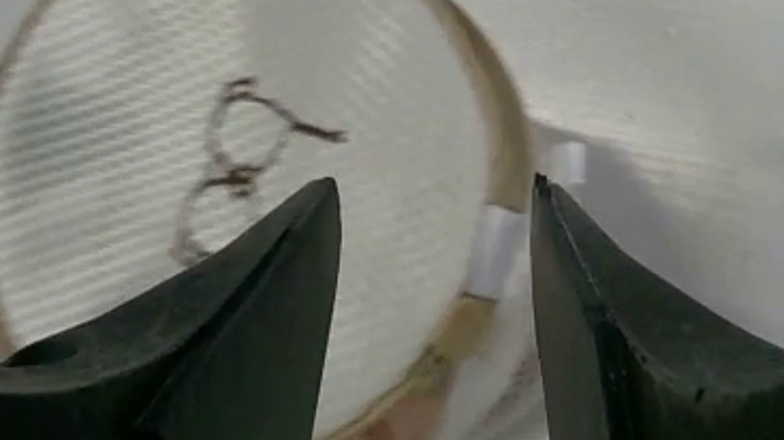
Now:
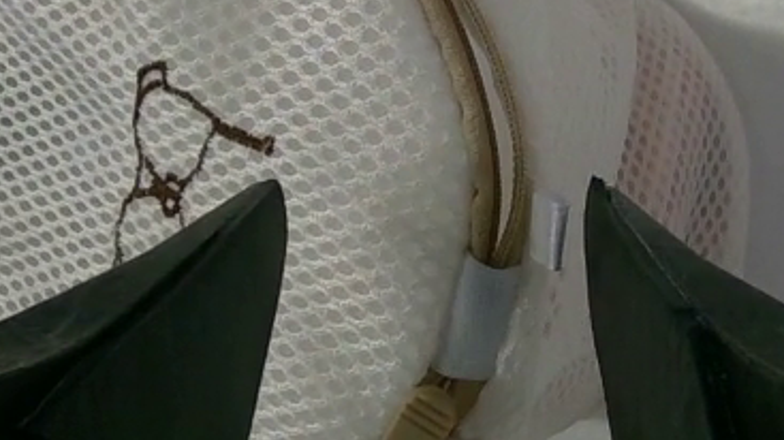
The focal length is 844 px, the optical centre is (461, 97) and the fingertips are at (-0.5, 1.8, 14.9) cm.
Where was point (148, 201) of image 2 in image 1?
[219, 188]
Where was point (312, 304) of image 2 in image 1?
[374, 246]
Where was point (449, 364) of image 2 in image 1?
[476, 284]
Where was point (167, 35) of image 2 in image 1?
[252, 61]
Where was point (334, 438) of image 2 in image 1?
[394, 343]
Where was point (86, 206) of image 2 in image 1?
[151, 198]
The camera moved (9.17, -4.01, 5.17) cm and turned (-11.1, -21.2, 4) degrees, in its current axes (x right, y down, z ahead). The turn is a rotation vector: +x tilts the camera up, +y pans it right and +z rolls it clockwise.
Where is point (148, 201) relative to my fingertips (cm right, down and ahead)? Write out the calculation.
In image 1: (219, 188)
Lens distortion: small
Corrected for the turn = (219, 188) rotated by (11.1, 21.2, -4) degrees = (540, 27)
Shift in x = 540 - 148 = 392 px
Pixels from centre = 540 - 461 = 79 px
Depth = (focal length × move right - pixels from centre × move ahead) / shift = (844 × 9.17 - 79 × 5.17) / 392 = (7739.48 - 408.43) / 392 = 7331.05 / 392 = 18.7 cm
Right of the camera = (x - centre x) × depth / focal length = (148 - 461) × 18.7 / 844 = -6.9 cm
Down from the camera = (y - centre y) × depth / focal length = (201 - 97) × 18.7 / 844 = 2.3 cm
Offset = (right, down, depth) - fingertips = (-6.9, 2.3, 18.7) - (-0.5, 1.8, 14.9) = (-6.4, 0.5, 3.8) cm
Between the fingers? no
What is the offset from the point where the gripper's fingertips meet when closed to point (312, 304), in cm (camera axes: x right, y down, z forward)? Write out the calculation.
In image 1: (374, 246)
Lens distortion: small
Corrected for the turn = (374, 246) rotated by (11.1, 21.2, -4) degrees = (697, 76)
Shift in x = 697 - 312 = 385 px
Pixels from centre = 697 - 461 = 236 px
Depth = (focal length × move right - pixels from centre × move ahead) / shift = (844 × 9.17 - 236 × 5.17) / 385 = (7739.48 - 1220.12) / 385 = 6519.36 / 385 = 16.9 cm
Right of the camera = (x - centre x) × depth / focal length = (312 - 461) × 16.9 / 844 = -3.0 cm
Down from the camera = (y - centre y) × depth / focal length = (304 - 97) × 16.9 / 844 = 4.1 cm
Offset = (right, down, depth) - fingertips = (-3.0, 4.1, 16.9) - (-0.5, 1.8, 14.9) = (-2.5, 2.3, 2.0) cm
Between the fingers? no
